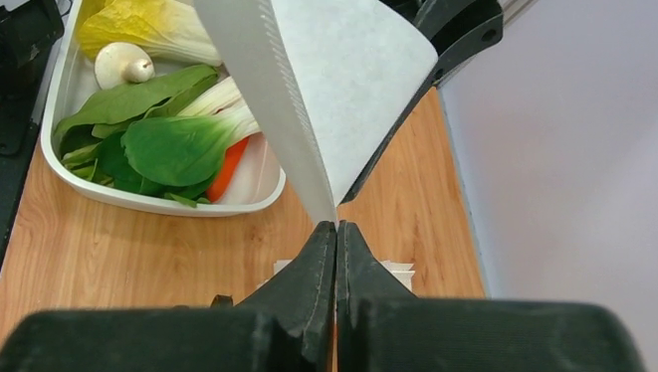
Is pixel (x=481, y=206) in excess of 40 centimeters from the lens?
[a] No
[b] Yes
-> [b] Yes
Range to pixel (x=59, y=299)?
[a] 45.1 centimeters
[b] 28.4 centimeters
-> [a] 45.1 centimeters
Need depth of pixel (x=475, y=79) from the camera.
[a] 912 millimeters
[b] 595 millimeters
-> [a] 912 millimeters
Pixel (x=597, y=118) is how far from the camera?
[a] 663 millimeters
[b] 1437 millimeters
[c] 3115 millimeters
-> [a] 663 millimeters
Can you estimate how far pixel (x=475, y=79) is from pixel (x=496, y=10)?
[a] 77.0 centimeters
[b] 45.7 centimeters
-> [a] 77.0 centimeters
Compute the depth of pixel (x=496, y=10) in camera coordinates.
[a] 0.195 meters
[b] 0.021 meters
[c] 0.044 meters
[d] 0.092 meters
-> [a] 0.195 meters
